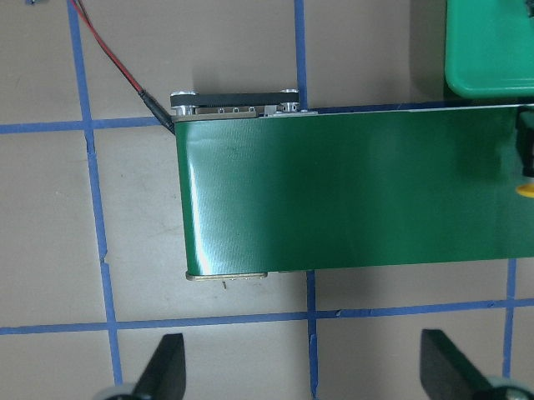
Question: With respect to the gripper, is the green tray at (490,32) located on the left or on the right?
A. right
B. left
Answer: A

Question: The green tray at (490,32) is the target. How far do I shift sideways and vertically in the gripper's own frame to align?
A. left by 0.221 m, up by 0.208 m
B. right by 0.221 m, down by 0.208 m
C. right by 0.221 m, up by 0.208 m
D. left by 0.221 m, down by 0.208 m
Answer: C

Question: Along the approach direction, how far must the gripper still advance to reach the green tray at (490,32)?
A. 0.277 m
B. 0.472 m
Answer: A

